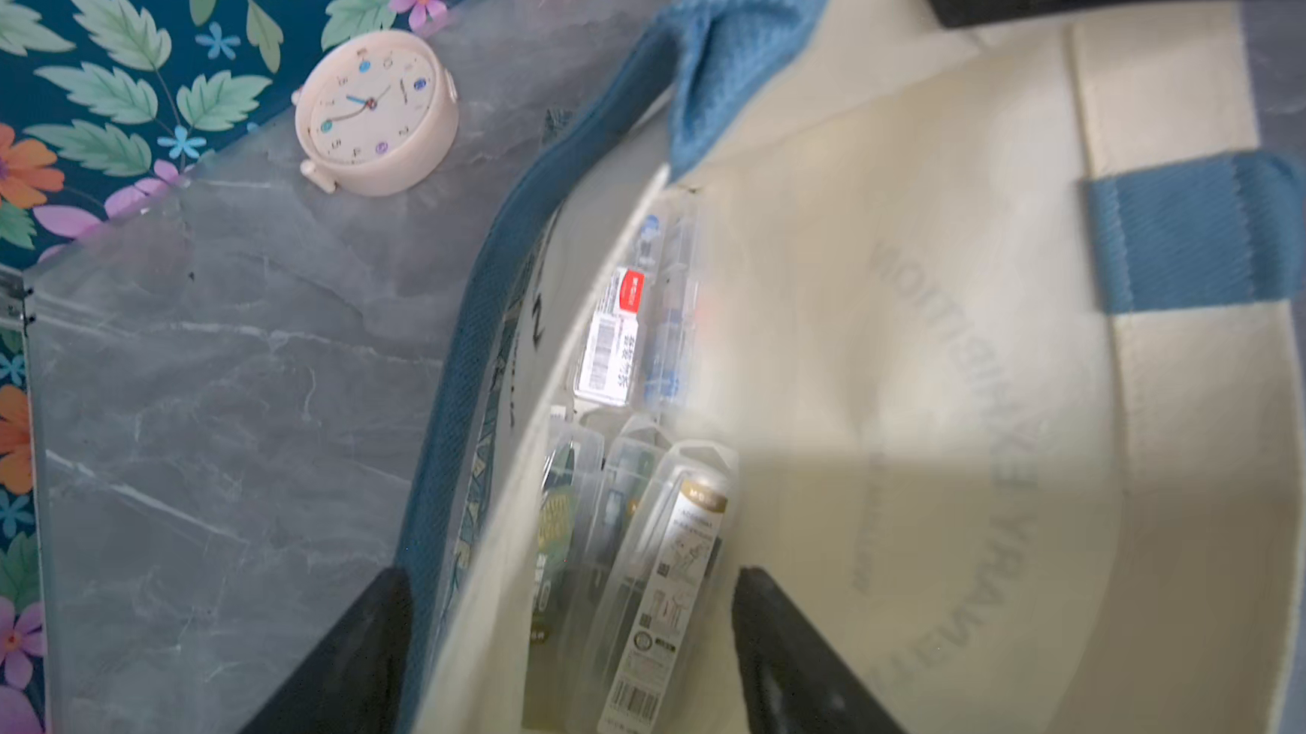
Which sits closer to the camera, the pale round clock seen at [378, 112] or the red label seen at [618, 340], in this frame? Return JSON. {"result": "red label"}
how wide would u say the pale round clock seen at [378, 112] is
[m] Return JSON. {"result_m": 0.133}
